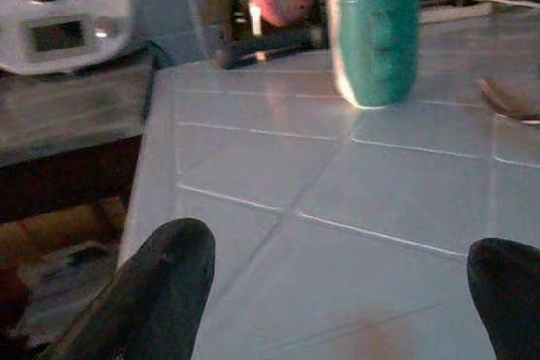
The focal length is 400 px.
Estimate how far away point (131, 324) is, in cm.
6.3
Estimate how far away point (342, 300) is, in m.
0.17
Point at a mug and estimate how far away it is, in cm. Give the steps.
Position in the image: (375, 49)
Opposite edges: (330, 49), (417, 49)
Size in the image = 417 - 330 = 87 px
Physical size ≈ 7.9 cm
Depth = focal length * physical size / size in the image = 400 * 7.9 / 87 = 36.3 cm
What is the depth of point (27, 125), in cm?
50.8
